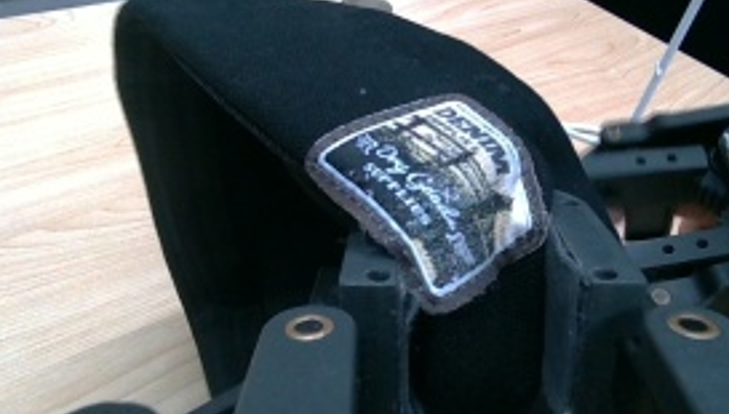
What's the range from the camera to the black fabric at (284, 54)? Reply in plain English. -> The distance from the camera to the black fabric at (284, 54) is 12.0 cm.
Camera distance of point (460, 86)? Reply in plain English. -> Along the camera's viewing axis, point (460, 86) is 11.7 cm out.
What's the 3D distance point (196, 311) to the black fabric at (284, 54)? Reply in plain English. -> Taking depth into account, point (196, 311) and the black fabric at (284, 54) are 15.6 cm apart.
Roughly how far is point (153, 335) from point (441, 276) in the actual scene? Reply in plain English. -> Point (441, 276) lies at a distance from point (153, 335) of about 22.6 cm.
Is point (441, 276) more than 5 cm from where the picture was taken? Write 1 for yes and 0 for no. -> 1
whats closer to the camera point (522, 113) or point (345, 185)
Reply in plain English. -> Comparing point (522, 113) with point (345, 185), the nearer to the camera is point (345, 185).
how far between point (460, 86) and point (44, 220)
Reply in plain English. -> The straight-line distance between point (460, 86) and point (44, 220) is 27.7 cm.
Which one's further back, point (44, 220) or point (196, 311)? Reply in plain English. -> Comparing point (196, 311) and point (44, 220), the more distant object is point (44, 220).
